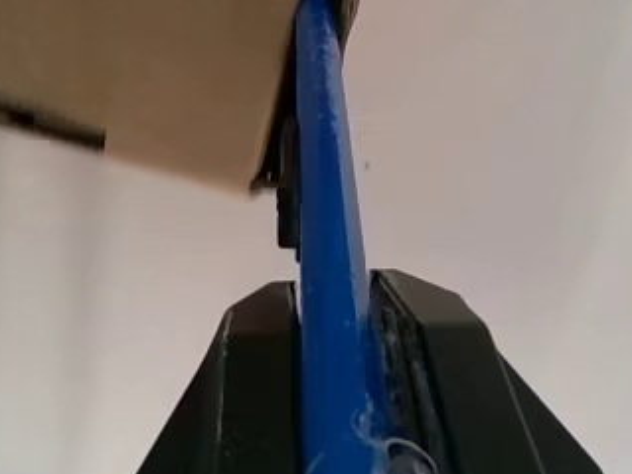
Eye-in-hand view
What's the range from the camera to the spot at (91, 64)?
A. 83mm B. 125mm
B
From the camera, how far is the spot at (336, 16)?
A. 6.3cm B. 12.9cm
B
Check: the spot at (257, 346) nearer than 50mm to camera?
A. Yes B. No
B
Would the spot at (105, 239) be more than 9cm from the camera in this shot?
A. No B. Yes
B
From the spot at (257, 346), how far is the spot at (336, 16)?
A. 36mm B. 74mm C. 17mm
B
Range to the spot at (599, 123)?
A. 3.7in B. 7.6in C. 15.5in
B
